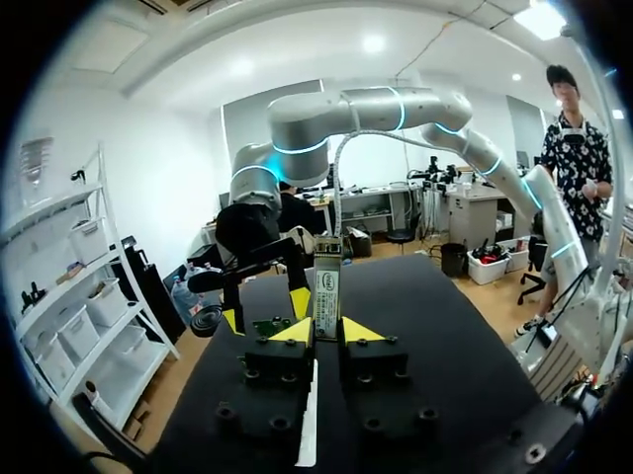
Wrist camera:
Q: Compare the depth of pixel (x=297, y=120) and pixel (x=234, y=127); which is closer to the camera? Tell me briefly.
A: Closer: pixel (x=297, y=120)
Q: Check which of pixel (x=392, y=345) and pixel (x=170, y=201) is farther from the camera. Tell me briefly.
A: Pixel (x=170, y=201), I'd say.
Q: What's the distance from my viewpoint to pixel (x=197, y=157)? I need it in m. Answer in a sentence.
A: Its depth is about 2.5m.
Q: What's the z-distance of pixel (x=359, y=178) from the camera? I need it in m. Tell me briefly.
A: Approximately 2.8m.
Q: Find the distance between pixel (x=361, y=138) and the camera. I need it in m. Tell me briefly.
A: Roughly 2.7m from the viewpoint.
